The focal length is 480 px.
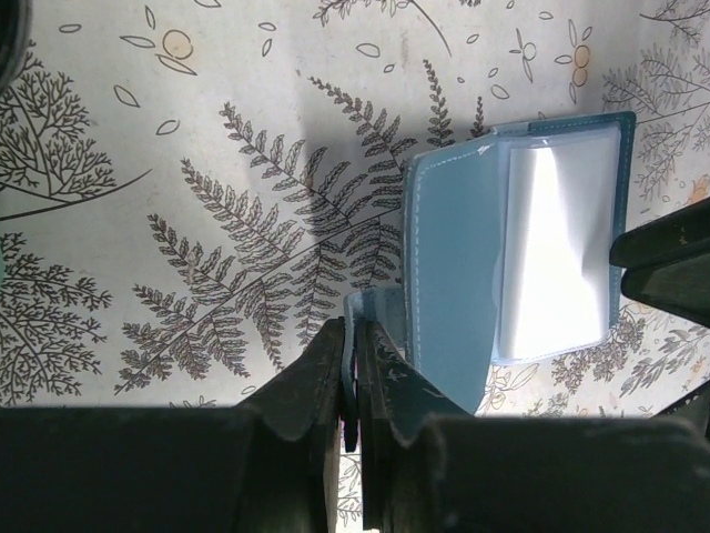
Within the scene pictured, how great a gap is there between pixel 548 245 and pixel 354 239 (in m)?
0.08

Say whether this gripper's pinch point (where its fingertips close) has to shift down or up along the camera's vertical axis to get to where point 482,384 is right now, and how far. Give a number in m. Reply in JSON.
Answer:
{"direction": "down", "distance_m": 0.022}

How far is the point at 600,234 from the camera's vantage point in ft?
0.65

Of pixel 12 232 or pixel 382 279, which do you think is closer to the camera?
pixel 12 232

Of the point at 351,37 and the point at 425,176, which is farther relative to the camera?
the point at 351,37

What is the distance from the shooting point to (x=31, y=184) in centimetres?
11.9

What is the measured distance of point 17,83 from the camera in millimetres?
113

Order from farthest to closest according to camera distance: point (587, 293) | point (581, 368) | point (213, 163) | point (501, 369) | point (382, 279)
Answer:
point (581, 368) > point (501, 369) > point (587, 293) > point (382, 279) > point (213, 163)

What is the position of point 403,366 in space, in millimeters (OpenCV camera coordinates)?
(10, 21, 101)

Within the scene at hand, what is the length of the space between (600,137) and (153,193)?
16.3cm

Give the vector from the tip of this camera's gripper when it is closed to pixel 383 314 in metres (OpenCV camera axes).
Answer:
(0.008, -0.007, -0.015)

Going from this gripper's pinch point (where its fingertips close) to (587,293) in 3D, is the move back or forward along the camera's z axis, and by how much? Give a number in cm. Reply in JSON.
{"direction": "forward", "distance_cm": 5.4}

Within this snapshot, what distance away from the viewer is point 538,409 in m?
0.25

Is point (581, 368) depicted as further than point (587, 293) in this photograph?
Yes

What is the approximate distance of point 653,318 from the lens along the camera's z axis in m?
0.29

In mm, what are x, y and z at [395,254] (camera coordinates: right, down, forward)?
(15, -4, 179)

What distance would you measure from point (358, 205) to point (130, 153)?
73mm

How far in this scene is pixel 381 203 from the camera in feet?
0.56

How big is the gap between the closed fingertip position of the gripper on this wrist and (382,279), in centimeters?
3.5

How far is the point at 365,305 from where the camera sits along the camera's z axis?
0.14 meters

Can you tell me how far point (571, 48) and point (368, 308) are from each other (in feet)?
0.48

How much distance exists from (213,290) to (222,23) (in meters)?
0.08

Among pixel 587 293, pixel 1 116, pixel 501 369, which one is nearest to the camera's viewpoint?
pixel 1 116

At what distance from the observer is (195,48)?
0.13m

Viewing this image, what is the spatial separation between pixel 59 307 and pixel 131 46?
2.81 inches

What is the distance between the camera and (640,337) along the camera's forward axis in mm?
284

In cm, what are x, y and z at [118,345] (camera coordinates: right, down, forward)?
(-6.9, 2.3, 13.9)
